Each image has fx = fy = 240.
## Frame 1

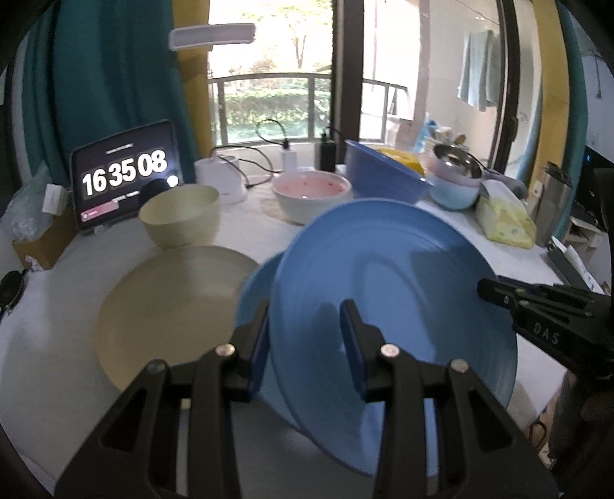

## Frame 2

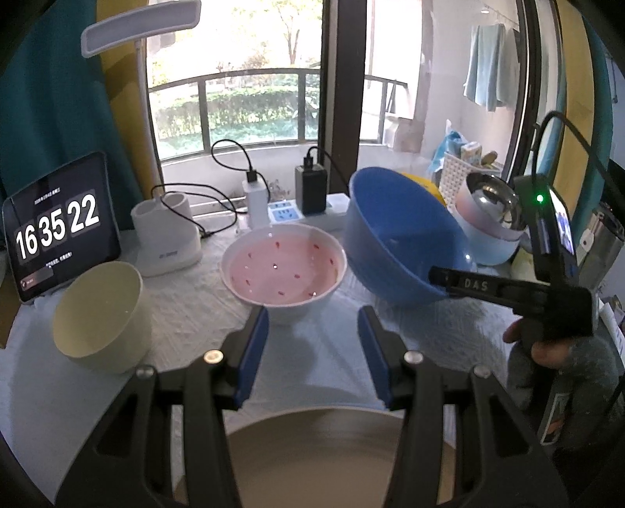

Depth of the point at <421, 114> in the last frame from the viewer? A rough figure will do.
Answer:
1.73m
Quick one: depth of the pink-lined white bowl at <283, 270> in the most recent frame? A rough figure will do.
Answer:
0.28m
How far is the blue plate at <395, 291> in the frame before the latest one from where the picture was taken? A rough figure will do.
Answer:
0.15m
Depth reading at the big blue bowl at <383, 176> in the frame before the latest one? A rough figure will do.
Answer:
0.30m
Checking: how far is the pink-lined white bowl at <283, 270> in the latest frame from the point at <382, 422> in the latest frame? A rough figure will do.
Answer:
0.19m
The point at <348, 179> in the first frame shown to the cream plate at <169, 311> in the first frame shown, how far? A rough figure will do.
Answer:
0.31m
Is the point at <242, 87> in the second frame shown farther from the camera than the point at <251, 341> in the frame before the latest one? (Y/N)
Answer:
Y
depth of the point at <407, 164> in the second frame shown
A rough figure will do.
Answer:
2.02m
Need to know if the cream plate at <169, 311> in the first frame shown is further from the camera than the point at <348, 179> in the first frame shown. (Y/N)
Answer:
N
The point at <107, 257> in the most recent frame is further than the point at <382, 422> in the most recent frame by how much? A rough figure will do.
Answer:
0.13m
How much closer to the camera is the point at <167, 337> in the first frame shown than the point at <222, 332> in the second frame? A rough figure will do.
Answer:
0.03m
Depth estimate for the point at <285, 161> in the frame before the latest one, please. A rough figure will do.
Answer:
0.43m
